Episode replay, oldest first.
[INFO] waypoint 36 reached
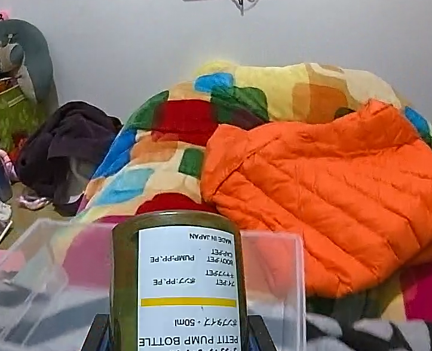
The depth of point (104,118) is 113.5 cm.
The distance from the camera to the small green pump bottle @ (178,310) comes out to 8.5 cm.
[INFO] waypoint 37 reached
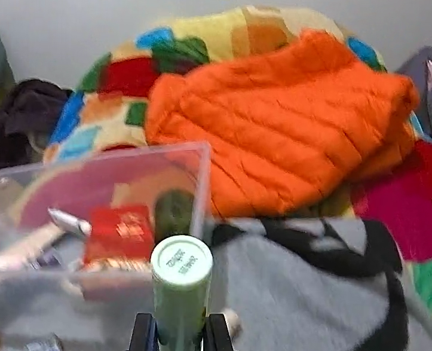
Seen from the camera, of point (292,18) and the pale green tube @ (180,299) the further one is point (292,18).
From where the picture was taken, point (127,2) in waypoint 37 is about 159.3 cm away.
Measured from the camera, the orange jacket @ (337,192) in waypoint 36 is 52.3 cm away.
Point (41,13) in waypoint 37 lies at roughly 159.6 cm from the camera.
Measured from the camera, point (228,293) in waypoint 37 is 26.6 cm away.
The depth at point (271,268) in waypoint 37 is 27.0 cm.
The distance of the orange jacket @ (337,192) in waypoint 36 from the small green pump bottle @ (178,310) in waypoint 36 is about 47.6 cm.
